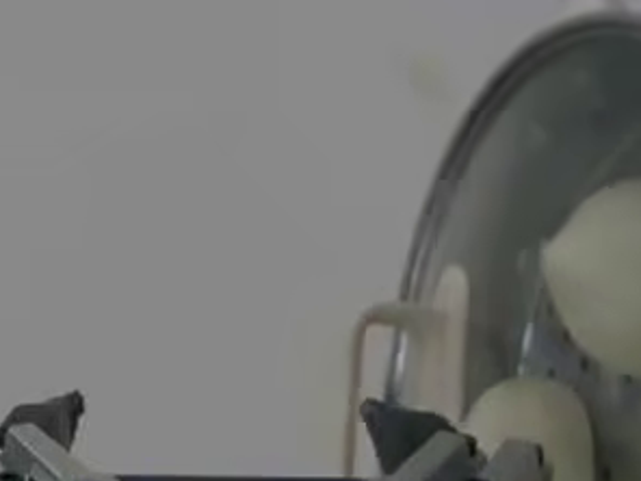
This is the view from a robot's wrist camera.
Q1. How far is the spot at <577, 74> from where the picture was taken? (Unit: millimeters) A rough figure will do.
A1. 299 millimetres.

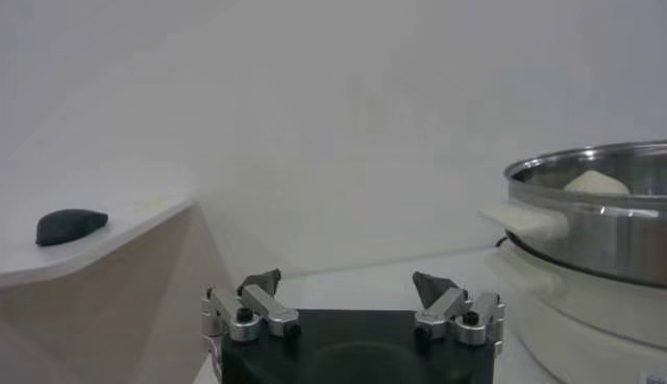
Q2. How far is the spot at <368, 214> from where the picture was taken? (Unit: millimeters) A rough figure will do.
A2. 711 millimetres.

